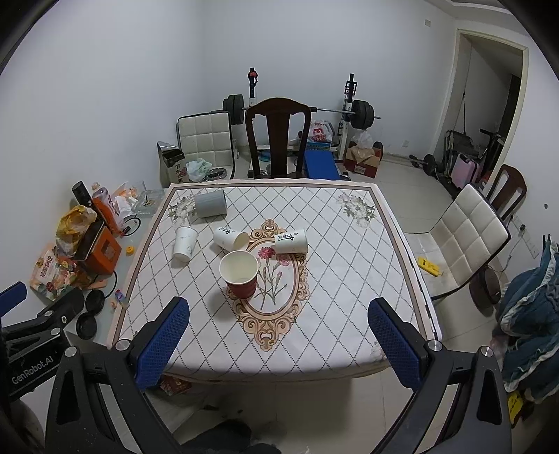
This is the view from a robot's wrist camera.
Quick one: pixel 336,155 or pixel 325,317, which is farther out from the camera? pixel 336,155
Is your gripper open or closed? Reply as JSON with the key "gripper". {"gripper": "open"}
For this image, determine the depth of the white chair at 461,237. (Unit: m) about 0.828 m
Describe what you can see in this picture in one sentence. Several cups, most of them lying on their sides, are on a table with a patterned cover, surrounded by chairs in a room with a barbell rack at the back and robot gripper parts in the foreground.
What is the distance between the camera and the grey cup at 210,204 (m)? about 0.671 m
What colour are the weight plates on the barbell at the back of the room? Black
